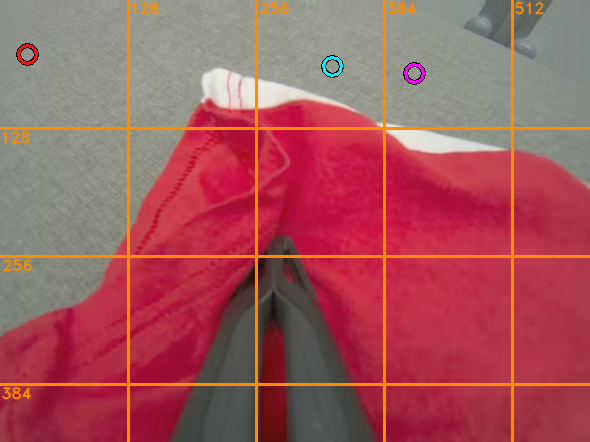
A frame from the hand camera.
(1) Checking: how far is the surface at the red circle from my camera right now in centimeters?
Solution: 19.2cm
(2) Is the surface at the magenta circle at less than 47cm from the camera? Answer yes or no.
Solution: yes
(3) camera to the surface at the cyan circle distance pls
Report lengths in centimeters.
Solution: 19.3cm
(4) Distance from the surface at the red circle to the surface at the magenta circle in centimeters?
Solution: 26.8cm
